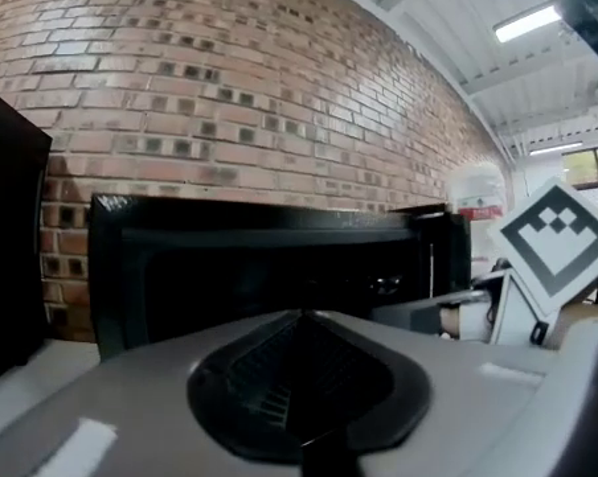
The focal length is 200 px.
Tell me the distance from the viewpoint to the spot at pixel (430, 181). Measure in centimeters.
96.3 centimeters.

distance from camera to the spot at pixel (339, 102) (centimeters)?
64.3 centimeters.

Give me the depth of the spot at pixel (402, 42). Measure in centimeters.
92.5 centimeters.

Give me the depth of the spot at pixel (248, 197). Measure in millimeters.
504 millimeters.

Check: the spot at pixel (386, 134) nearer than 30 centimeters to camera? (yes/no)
No.

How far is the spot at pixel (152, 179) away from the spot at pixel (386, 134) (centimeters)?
89.6 centimeters.

